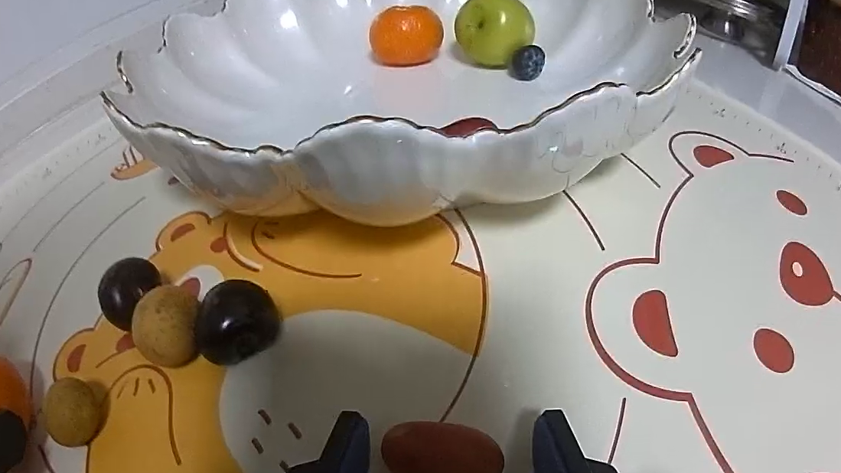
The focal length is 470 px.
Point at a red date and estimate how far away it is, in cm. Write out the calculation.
Pixel: (444, 455)
Endpoints: (380, 446), (503, 466)
Apparent size = √((503 − 380)² + (466 − 446)²) = 125 px
Real size ≈ 3.2 cm
Distance from the camera = focal length × real size ÷ apparent size = 470 × 3.2 ÷ 125 = 12.0 cm
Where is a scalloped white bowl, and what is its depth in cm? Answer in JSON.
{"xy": [597, 141], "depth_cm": 13.2}
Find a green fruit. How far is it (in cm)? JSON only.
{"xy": [493, 28], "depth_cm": 24.1}
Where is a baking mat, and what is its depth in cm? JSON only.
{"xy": [712, 462], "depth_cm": 12.0}
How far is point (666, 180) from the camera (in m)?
0.209
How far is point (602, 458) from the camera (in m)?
0.124
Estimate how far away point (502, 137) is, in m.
0.116
